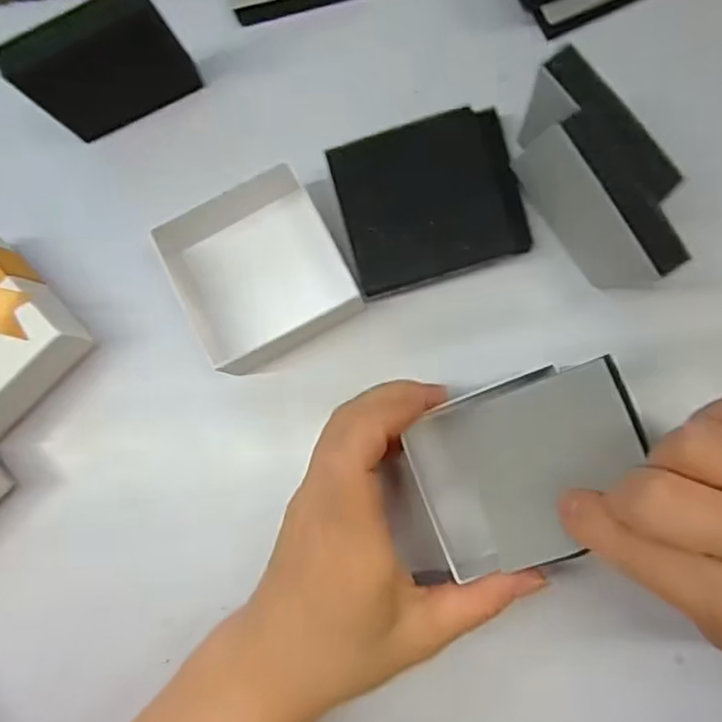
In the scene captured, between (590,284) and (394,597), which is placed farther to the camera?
(590,284)

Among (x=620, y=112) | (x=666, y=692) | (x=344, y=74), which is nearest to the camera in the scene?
(x=620, y=112)

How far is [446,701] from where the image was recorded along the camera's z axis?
0.28 metres

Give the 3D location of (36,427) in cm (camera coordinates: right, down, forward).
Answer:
(-15.5, 3.2, 31.8)

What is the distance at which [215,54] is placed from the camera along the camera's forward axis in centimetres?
32.0

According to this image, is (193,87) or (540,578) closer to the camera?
(540,578)

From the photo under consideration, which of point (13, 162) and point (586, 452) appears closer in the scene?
point (586, 452)

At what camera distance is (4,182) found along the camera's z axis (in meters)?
0.33

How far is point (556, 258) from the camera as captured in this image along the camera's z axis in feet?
0.95

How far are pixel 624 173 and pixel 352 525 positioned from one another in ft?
0.50

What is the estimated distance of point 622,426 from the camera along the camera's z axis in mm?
229

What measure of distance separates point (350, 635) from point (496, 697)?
0.09 m

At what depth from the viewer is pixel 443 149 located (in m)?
0.28

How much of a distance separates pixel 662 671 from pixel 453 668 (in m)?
0.09

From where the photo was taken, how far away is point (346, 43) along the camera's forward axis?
1.044ft

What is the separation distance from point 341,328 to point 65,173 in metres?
0.16

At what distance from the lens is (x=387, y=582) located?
0.23 meters

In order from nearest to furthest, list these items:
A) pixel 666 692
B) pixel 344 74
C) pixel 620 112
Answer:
pixel 620 112 → pixel 666 692 → pixel 344 74

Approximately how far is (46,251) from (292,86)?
0.473 feet

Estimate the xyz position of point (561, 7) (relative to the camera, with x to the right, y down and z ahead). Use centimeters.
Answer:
(8.8, -15.4, 28.5)

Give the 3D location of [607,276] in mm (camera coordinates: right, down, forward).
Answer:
(109, -37, 286)

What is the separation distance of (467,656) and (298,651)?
82mm

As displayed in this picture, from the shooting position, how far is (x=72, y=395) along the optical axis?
0.32m
